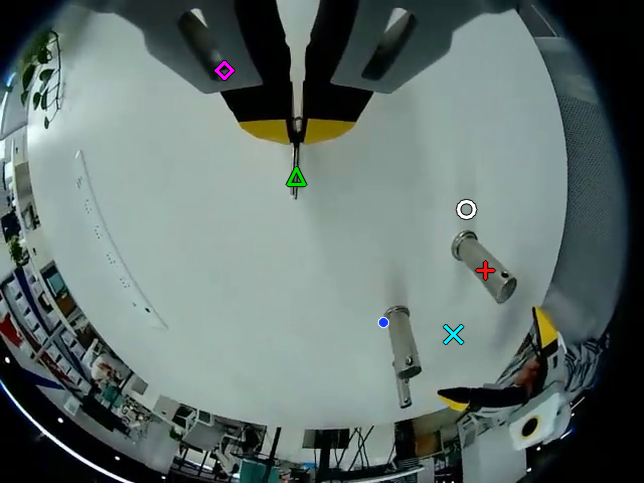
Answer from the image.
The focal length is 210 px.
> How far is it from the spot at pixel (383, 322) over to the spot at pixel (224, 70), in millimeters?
~219 millimeters
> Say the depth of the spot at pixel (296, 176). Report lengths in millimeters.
That's 139 millimeters.
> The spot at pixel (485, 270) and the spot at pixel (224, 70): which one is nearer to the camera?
Pretty sure it's the spot at pixel (224, 70).
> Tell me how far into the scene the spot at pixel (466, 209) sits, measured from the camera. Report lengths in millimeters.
I'd say 133 millimeters.
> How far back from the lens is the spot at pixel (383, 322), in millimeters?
I'd say 188 millimeters.
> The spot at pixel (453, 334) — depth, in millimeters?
The spot at pixel (453, 334) sits about 190 millimeters away.
